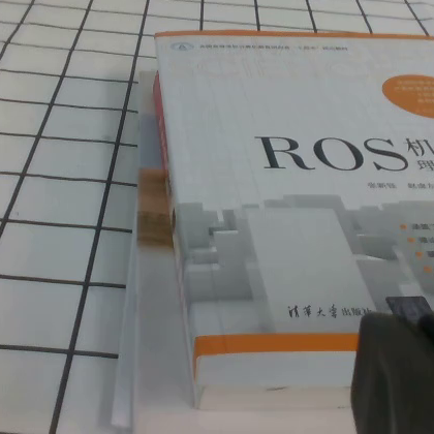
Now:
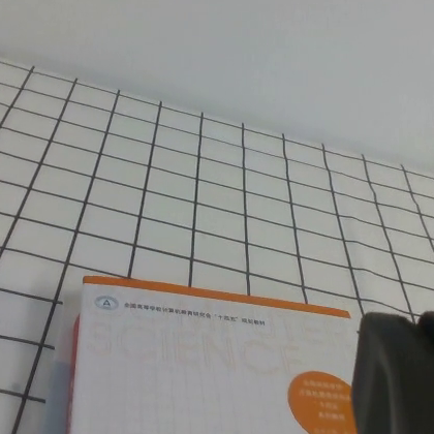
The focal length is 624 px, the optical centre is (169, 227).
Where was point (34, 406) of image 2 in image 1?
[127, 149]
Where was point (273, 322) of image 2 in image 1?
[355, 47]
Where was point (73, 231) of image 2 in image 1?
[138, 35]
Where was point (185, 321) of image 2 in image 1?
[264, 52]
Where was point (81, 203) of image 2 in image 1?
[140, 15]
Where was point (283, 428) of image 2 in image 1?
[382, 111]
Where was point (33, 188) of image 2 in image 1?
[91, 9]
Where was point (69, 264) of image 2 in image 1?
[138, 56]
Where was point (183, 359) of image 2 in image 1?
[268, 75]
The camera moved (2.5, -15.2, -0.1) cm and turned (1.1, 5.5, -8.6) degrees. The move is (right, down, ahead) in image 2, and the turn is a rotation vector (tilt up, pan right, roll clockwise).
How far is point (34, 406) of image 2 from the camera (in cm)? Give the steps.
Same point in image 1: (127, 149)
Lens distortion: small
Without the rotation = (127, 149) rotated by (-1.1, -5.5, 8.6) degrees = (78, 150)
Disparity in y = 150 − 406 = -256 px
Pixels from centre = 150 − 227 = -77 px
Depth = (focal length × move down − pixels from centre × move ahead) / disparity = (624 × (-15.2) − (-77) × (-0.1)) / (-256) = (-9484.8 − 7.7) / (-256) = -9492.5 / (-256) = 37.1 cm
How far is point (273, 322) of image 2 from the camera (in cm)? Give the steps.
Same point in image 1: (355, 47)
Lens distortion: small
Without the rotation = (355, 47) rotated by (-1.1, -5.5, 8.6) degrees = (314, 89)
Disparity in y = 89 − 322 = -233 px
Pixels from centre = 89 − 227 = -138 px
Depth = (focal length × move down − pixels from centre × move ahead) / disparity = (624 × (-15.2) − (-138) × (-0.1)) / (-233) = (-9484.8 − 13.8) / (-233) = -9498.6 / (-233) = 40.8 cm
